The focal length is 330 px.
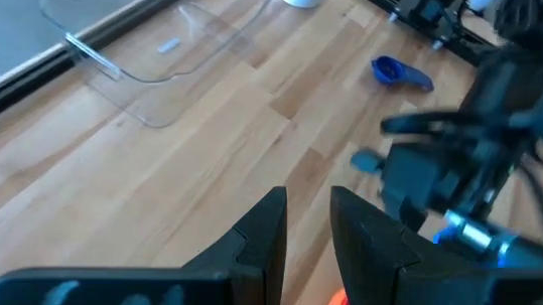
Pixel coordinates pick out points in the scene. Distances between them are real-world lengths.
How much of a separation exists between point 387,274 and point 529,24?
0.794ft

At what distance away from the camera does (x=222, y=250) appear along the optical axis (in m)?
0.065

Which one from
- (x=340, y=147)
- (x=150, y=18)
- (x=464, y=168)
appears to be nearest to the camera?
(x=464, y=168)

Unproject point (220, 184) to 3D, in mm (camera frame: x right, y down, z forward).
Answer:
(-63, 40, 409)

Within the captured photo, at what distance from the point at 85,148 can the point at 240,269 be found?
399 millimetres

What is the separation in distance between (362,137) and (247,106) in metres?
0.180

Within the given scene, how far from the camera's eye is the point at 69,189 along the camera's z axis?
0.367m

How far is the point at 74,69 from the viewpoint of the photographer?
43.8cm

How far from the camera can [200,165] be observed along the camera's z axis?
1.360 ft

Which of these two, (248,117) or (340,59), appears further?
(340,59)

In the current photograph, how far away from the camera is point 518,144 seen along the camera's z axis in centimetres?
22.5

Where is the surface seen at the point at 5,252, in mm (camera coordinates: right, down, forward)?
(-261, 98, 328)

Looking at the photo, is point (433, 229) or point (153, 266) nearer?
point (153, 266)

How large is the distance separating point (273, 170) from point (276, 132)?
6.1 centimetres

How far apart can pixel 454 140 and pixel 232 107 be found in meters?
0.301

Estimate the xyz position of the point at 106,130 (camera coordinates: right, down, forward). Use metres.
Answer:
(-0.205, -0.028, 0.409)

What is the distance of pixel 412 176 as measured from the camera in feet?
0.745

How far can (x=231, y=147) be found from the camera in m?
0.436

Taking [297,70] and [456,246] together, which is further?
[297,70]

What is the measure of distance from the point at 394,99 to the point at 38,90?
0.520 metres

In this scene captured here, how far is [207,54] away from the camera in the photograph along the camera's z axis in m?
0.501

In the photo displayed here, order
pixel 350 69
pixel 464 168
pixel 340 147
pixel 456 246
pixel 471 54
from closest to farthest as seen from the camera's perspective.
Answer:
pixel 464 168, pixel 456 246, pixel 340 147, pixel 350 69, pixel 471 54

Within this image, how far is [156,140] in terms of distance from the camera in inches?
16.45
